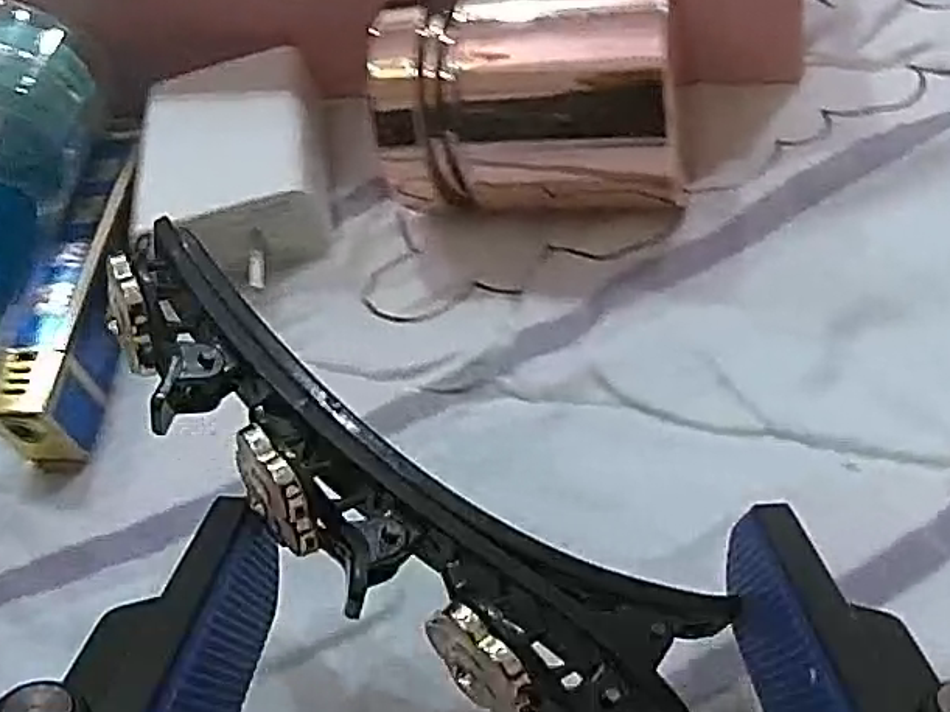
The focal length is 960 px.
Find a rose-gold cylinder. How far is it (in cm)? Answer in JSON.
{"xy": [535, 97], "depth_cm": 16.3}
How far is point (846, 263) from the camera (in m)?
0.163
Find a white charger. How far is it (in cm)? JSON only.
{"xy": [234, 139], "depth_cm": 19.4}
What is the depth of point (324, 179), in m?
0.202
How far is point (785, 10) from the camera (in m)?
0.184
